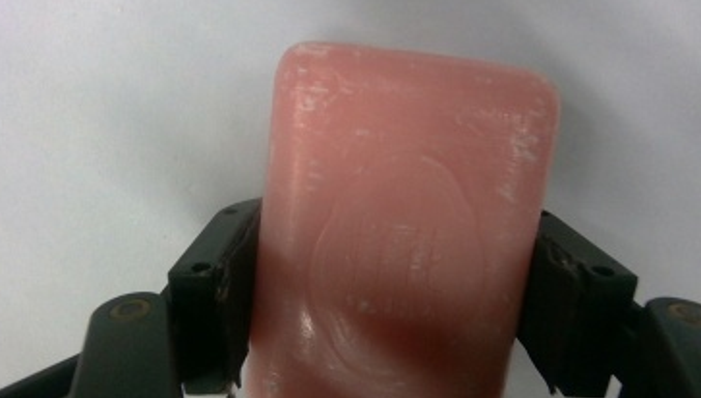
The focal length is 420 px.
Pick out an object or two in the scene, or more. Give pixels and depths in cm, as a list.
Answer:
- pink soap bar [402,242]: 6.7 cm

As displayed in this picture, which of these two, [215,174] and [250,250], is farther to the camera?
[215,174]

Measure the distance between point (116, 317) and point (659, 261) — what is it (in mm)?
124

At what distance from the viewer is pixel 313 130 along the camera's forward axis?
0.216 ft

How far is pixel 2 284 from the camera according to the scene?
0.106m

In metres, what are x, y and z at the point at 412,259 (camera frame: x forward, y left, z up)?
(0.067, -0.010, -0.010)

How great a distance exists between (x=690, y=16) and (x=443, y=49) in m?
0.057

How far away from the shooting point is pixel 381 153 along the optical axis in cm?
6.6

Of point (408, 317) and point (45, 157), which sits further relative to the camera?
point (45, 157)

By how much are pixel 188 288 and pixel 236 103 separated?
0.173 feet

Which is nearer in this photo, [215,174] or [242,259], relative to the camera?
[242,259]

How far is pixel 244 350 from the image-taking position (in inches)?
2.89

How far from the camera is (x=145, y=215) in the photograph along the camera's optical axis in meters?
0.104

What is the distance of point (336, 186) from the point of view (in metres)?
0.066

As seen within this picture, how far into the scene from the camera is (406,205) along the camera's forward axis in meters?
0.066

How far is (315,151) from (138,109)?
59mm

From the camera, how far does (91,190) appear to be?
0.337 ft

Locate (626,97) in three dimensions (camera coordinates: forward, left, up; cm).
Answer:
(10.3, -6.6, 2.4)
